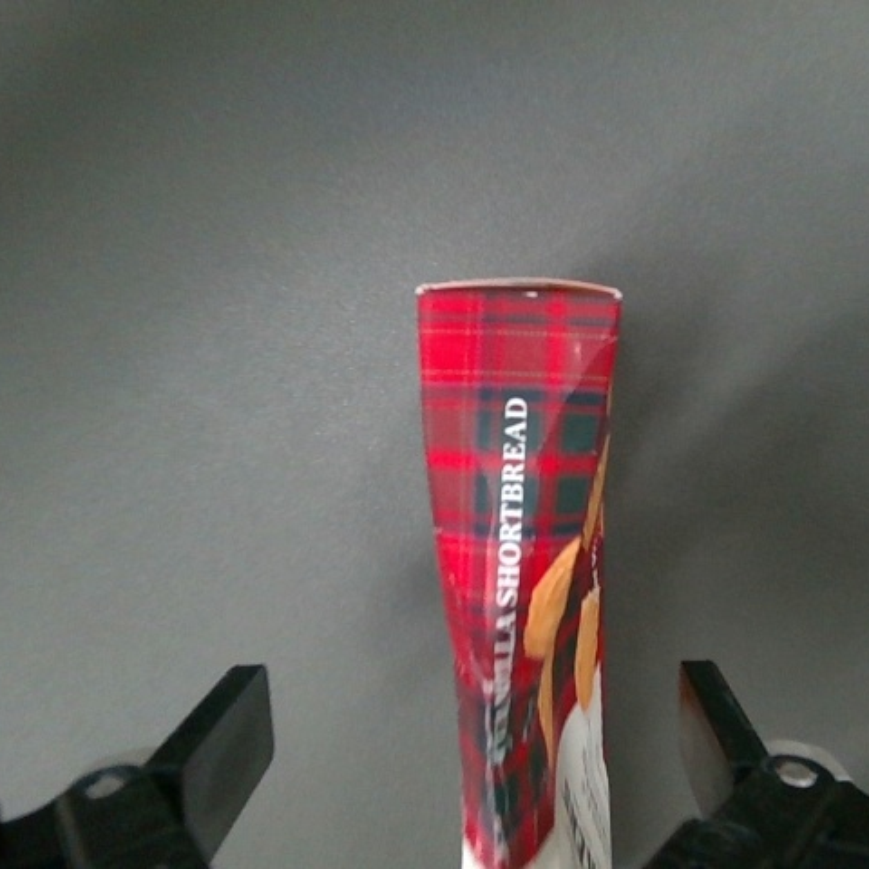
Prompt: Distance, please: fingertips to the box at (x=516, y=525). Report lengths in centimeters. Leave out the unit.
Response: 4.8

